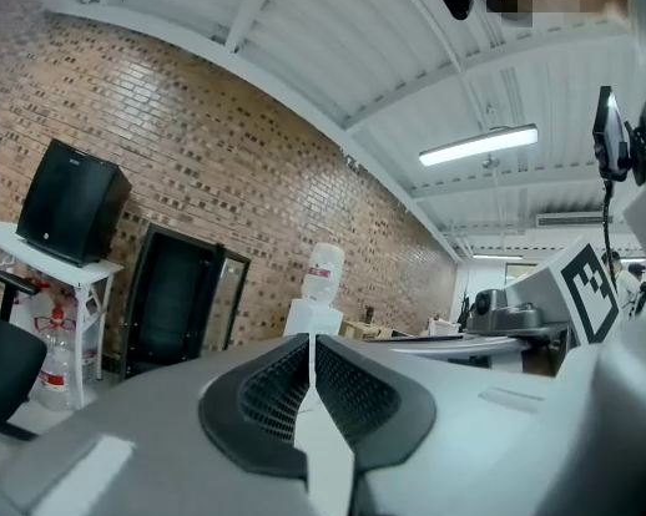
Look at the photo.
* **the spot at 146,342 distance from viewpoint (m):** 0.8
* **the spot at 301,107 to the spot at 146,342 dist (m):** 2.2
* **3D dist the spot at 339,102 to the spot at 331,101 (m):** 0.1
* **the spot at 339,102 farther than the spot at 175,141 by (m):** 0.7
* **nearer of the spot at 177,195 and the spot at 331,101:** spot at 177,195
* **the spot at 467,273 distance from viewpoint (m):** 4.4
* **the spot at 301,107 distance from viewpoint (m):** 1.4
